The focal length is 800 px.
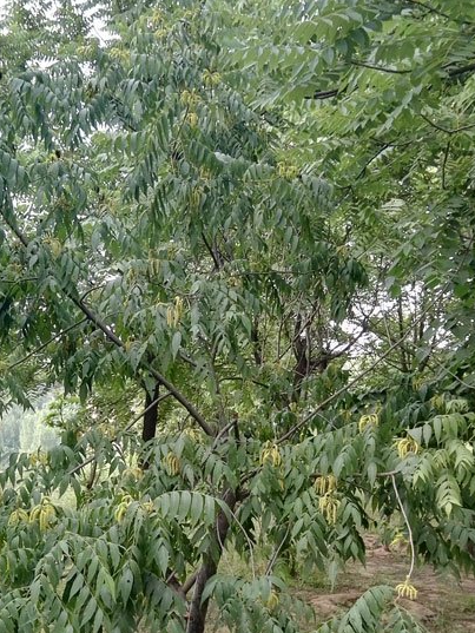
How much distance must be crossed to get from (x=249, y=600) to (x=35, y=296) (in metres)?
1.65

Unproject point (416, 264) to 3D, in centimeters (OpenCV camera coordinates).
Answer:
(101, -28, 468)

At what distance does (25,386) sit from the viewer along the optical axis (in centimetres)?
408

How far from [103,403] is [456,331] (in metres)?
2.08

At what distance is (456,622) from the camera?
9038 millimetres

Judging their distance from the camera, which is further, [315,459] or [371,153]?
[371,153]

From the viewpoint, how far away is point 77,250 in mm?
3640

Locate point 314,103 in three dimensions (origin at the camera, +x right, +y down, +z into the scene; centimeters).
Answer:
(43, -121, 479)

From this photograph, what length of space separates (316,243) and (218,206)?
0.54 meters

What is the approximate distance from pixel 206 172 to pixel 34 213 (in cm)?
151

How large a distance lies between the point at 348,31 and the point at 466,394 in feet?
6.16

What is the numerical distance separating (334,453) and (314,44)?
5.64 feet

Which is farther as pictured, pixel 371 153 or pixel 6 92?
pixel 371 153

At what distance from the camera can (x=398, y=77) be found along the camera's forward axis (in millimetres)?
3881

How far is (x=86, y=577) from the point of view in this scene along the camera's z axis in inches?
93.0

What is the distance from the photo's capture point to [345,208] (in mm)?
4746

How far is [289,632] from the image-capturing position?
2.68m

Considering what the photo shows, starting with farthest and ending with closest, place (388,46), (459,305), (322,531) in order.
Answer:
(459,305)
(388,46)
(322,531)

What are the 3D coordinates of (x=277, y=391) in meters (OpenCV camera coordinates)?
(0.21, 0.41, 4.31)

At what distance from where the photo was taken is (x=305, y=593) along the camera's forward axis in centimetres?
933

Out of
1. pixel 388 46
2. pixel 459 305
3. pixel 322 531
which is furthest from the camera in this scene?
pixel 459 305

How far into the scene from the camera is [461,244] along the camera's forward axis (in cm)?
444

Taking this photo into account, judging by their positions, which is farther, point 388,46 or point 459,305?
point 459,305
